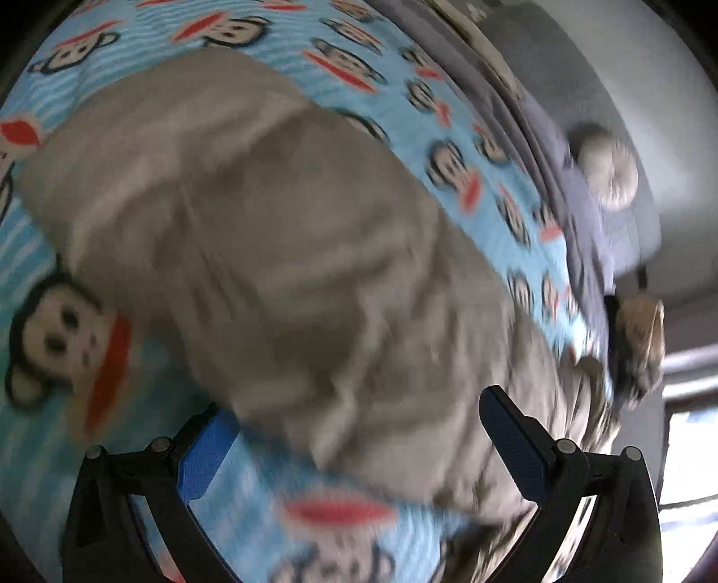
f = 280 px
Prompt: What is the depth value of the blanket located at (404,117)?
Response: It's about 18.6 cm away.

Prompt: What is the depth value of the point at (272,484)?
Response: It's about 8.5 cm away.

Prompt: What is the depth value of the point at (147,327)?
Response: It's about 7.6 cm away.

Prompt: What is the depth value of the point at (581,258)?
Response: It's about 50.1 cm away.

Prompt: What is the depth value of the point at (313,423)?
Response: It's about 8.7 cm away.

